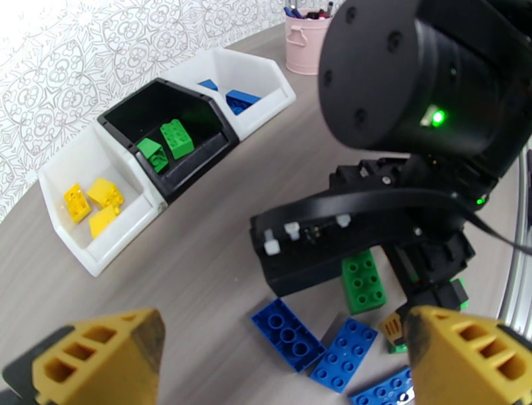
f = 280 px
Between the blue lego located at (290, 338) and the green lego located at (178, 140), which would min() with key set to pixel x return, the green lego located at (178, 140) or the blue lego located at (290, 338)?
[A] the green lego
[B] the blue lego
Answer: A
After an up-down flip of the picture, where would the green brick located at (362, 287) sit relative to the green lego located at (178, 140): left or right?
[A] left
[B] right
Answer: B
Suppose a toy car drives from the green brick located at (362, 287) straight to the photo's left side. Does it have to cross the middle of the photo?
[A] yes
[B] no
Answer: A
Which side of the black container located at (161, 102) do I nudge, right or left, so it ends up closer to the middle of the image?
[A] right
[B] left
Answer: B
